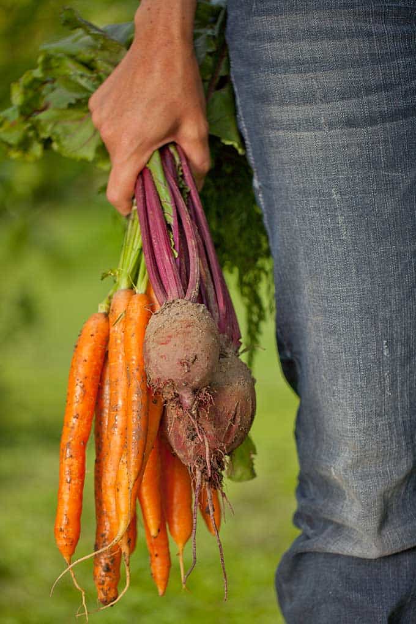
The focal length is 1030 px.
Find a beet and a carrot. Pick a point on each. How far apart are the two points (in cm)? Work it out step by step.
Beet: pixel (214, 420), depth ≈ 78.2 cm
Carrot: pixel (115, 438), depth ≈ 82.3 cm
Gap across the image ≈ 8.1 cm
Depth gap = 82.3 − 78.2 = 4.1 cm
Straight-line distance = √(gap across the image² + depth gap²) = √(8.1² + 4.1²) = 9.1 cm
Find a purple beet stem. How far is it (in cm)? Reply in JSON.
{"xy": [216, 269], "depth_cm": 83.8}
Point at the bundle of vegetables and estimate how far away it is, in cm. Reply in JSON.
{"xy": [156, 388], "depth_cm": 77.0}
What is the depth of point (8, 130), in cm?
99.5
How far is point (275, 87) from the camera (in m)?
0.81
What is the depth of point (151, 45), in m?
0.84
